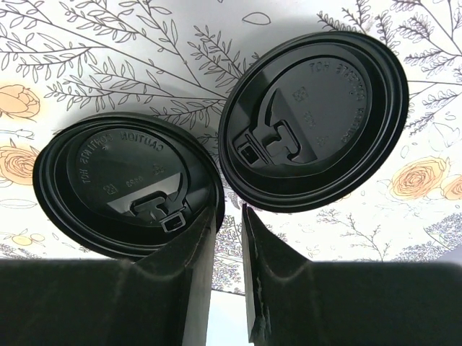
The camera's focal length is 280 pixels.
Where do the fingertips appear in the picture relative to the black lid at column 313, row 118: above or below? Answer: below
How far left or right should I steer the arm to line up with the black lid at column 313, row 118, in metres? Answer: 0.043 metres to the right
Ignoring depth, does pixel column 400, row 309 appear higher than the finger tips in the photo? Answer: no
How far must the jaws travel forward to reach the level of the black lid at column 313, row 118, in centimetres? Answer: 3.2 centimetres
